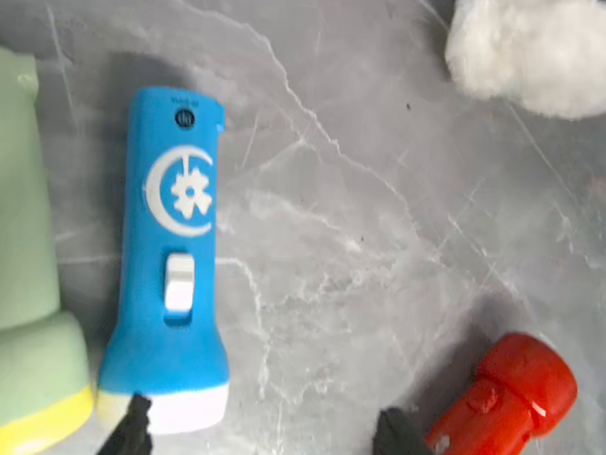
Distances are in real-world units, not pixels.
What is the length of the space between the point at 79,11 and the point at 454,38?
0.646 ft

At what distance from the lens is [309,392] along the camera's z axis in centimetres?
24.4

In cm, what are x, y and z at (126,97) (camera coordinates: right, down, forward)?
(-7.6, -5.2, 19.6)

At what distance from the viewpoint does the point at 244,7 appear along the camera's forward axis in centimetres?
22.4

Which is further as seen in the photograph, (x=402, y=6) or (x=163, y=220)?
(x=402, y=6)

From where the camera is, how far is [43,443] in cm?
14.5

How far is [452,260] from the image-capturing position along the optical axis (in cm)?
29.7

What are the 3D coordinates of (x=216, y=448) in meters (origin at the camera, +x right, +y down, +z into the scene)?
(-0.039, 0.088, 0.219)

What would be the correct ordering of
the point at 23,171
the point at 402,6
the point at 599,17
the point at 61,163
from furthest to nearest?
the point at 402,6
the point at 599,17
the point at 61,163
the point at 23,171

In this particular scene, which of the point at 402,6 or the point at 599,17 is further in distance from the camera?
the point at 402,6

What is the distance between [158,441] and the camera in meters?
0.21

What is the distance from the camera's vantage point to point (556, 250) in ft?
1.16

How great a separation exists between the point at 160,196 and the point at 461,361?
0.21 metres

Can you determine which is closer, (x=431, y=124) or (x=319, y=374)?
(x=319, y=374)

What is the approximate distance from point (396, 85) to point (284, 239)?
0.11 metres

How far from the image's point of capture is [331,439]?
0.25m

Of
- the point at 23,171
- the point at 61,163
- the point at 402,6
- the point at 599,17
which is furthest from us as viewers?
the point at 402,6

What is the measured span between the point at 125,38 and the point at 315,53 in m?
0.10

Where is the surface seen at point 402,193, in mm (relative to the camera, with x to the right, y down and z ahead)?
(56, -20, 277)

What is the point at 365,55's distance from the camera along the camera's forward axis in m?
0.26

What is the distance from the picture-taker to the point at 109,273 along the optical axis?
0.19 meters

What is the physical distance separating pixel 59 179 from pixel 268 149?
0.10 metres

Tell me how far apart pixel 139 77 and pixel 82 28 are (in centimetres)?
2.9
